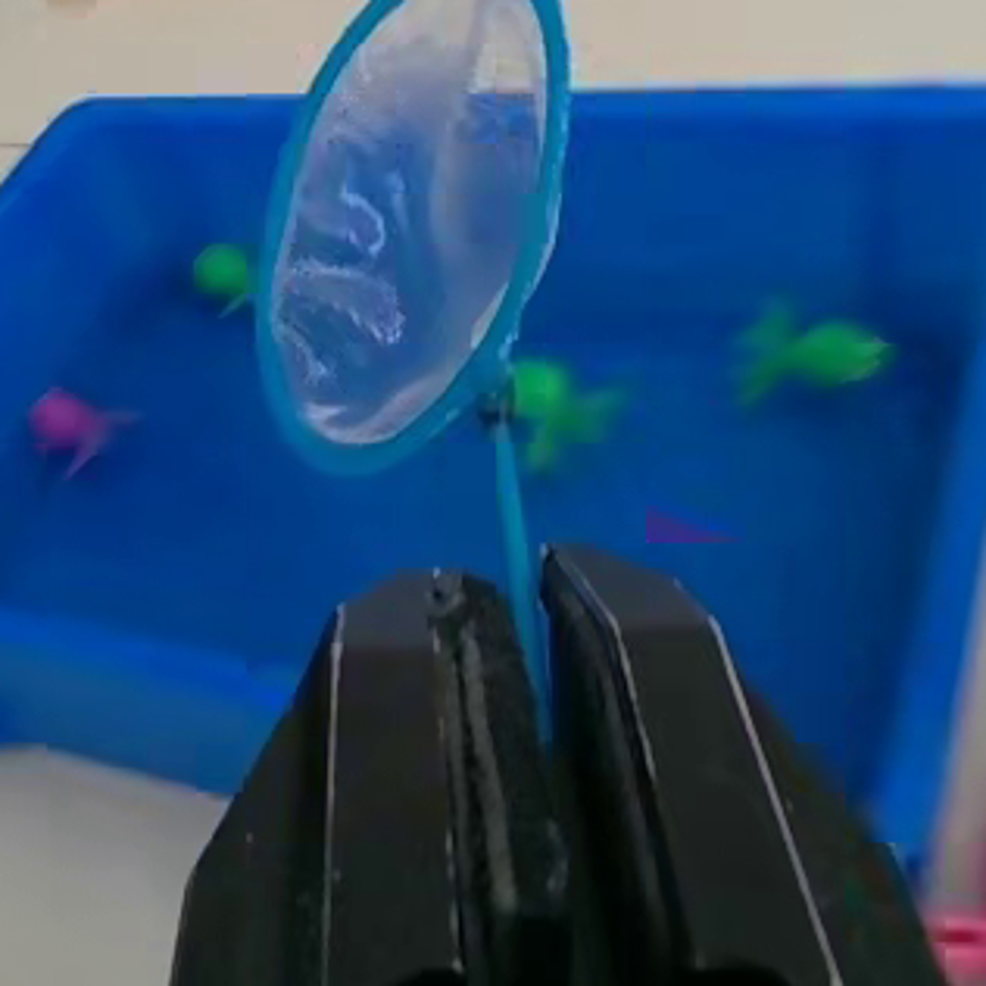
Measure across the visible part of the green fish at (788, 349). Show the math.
Actual size ≈ 3.2 cm
Edges: (744, 358), (869, 333)
Size in the image = √((869 - 744)² + (358 - 333)²) = 127 px
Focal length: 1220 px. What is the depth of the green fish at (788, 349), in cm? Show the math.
Distance from the camera = focal length · actual size / size in the image = 1220 · 3.2 / 127 = 30.7 cm
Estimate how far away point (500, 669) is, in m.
0.07
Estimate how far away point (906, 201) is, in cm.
28.1
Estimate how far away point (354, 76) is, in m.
0.20
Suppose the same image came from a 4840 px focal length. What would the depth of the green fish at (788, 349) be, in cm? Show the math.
Distance from the camera = focal length · actual size / size in the image = 4840 · 3.2 / 127 = 122.0 cm
